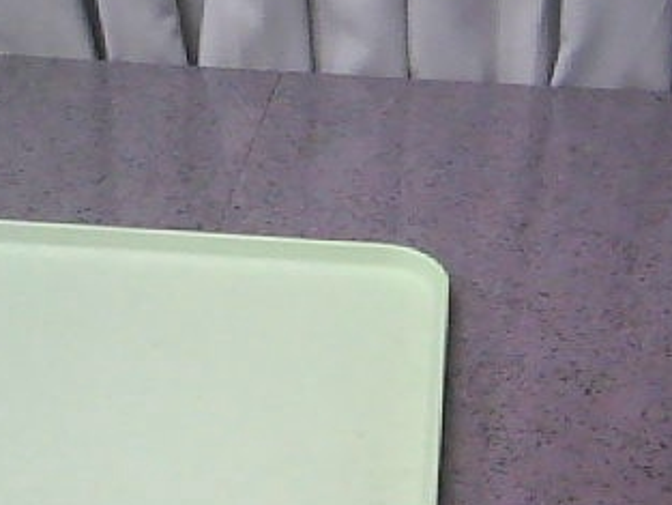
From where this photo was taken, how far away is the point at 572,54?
729 mm
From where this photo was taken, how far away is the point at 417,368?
461 mm
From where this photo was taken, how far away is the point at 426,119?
699 mm
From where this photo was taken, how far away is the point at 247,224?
578 mm
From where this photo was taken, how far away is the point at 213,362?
467 mm
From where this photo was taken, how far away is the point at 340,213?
587 mm
